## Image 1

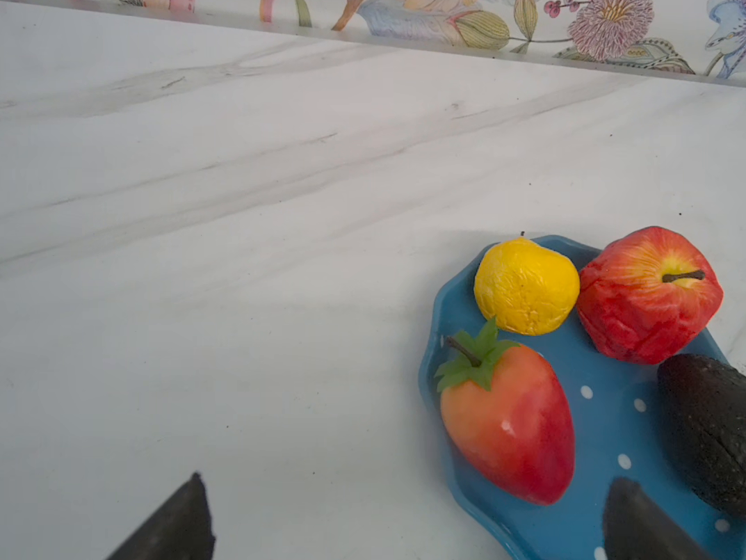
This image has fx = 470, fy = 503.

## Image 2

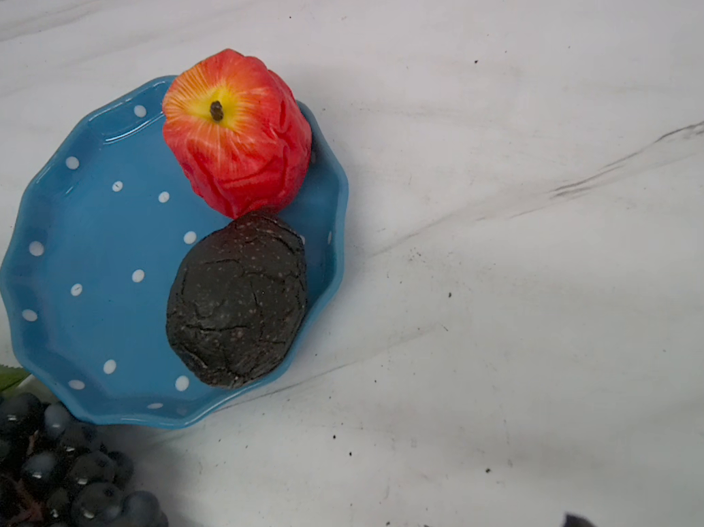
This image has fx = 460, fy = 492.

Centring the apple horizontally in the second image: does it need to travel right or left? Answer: right
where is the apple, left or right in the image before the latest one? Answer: right
